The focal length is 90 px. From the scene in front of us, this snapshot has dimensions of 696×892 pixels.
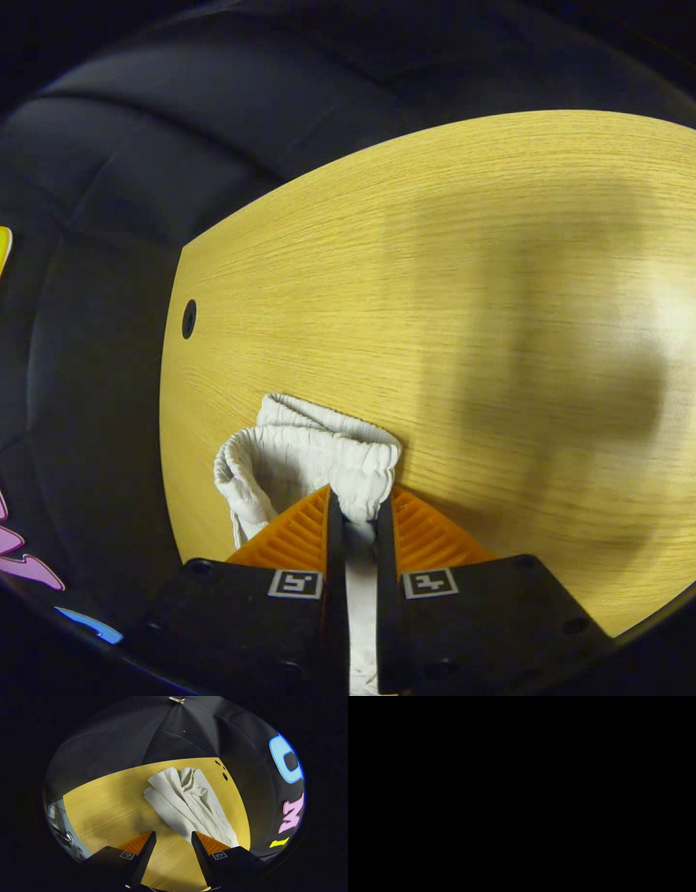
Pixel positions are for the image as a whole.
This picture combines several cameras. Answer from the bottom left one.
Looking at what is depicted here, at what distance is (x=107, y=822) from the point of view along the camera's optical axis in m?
0.103

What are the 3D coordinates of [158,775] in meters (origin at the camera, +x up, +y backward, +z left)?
(0.046, -0.171, 0.030)

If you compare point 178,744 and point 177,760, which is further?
point 178,744

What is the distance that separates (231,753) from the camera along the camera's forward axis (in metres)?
0.385

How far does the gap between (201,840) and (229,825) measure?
25.0 centimetres

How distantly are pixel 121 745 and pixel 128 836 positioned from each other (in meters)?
0.522

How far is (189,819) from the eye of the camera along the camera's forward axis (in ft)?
0.596

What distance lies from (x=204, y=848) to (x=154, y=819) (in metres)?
0.102

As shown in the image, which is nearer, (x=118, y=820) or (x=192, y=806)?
(x=118, y=820)

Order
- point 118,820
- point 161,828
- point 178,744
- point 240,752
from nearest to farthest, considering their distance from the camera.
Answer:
point 118,820 < point 161,828 < point 240,752 < point 178,744

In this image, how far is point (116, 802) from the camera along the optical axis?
0.123 meters

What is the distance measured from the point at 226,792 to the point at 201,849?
35.1 centimetres

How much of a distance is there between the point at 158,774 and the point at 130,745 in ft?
1.392

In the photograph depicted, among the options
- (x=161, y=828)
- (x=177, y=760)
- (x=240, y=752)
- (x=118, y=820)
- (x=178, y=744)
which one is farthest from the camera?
(x=178, y=744)

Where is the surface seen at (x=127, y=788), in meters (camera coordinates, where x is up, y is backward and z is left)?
(0.015, -0.140, 0.083)

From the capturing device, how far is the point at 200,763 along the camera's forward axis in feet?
1.028

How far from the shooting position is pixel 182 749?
0.504m

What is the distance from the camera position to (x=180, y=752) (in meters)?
0.519

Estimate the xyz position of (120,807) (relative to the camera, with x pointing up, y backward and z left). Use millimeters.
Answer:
(-22, -124, 88)

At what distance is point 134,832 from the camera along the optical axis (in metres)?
0.121

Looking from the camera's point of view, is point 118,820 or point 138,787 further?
point 138,787

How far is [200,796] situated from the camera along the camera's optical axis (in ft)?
0.722

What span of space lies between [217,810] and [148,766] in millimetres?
248
